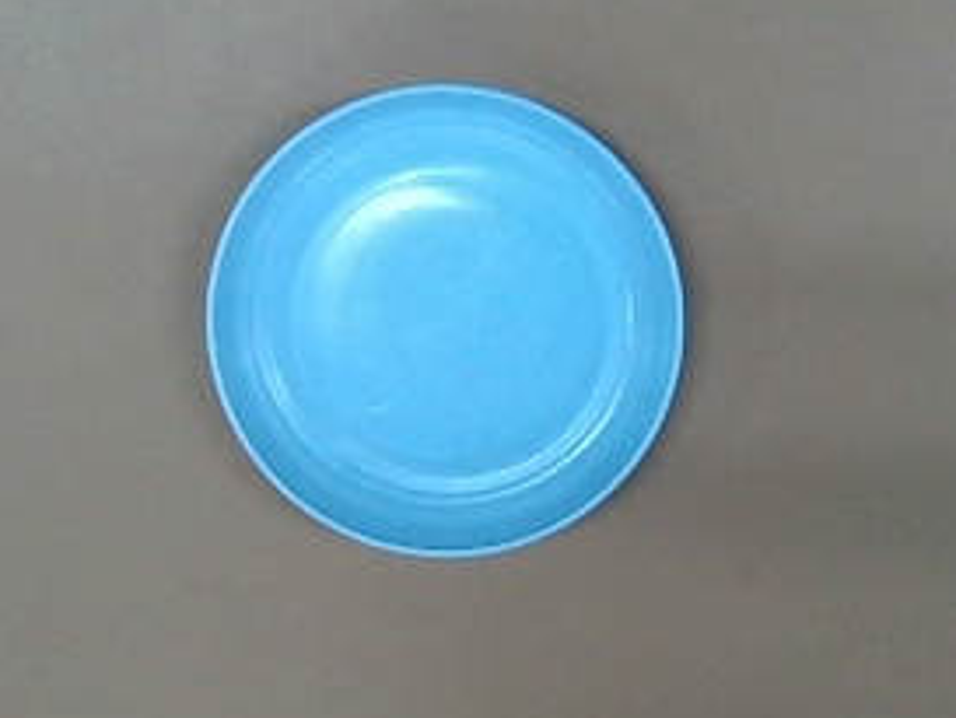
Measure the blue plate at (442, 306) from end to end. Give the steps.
Physical span ~ 19.8 cm
Edge pixels: (208, 320), (681, 320)
Span in pixels = 681 - 208 = 473 px
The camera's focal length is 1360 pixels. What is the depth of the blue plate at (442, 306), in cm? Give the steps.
Distance from the camera = focal length * physical span / span in pixels = 1360 * 19.8 / 473 = 56.9 cm
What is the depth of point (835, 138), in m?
0.579
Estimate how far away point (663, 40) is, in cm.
57.3
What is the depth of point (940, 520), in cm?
60.6
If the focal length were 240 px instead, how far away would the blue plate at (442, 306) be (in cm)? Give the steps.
Distance from the camera = focal length * physical span / span in pixels = 240 * 19.8 / 473 = 10.0 cm
